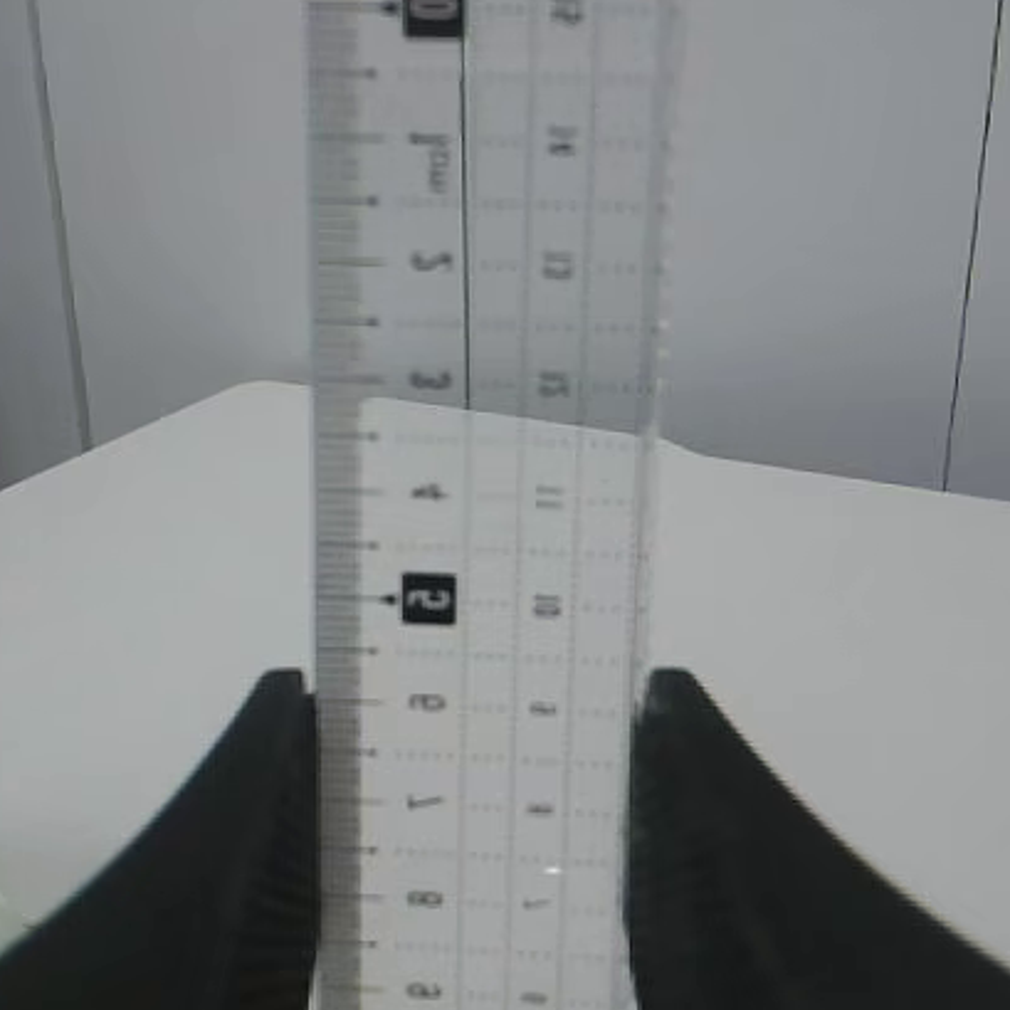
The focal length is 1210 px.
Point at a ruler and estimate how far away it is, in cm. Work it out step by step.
Location: (490, 77)
Endpoints: (317, 516), (648, 516)
Size in pixels = 648 - 317 = 331 px
Real size ≈ 3.0 cm
Distance = focal length * real size / size in pixels = 1210 * 3.0 / 331 = 11.0 cm
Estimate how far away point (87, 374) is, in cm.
131.8
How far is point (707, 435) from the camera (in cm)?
101.9
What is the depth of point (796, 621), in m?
0.671
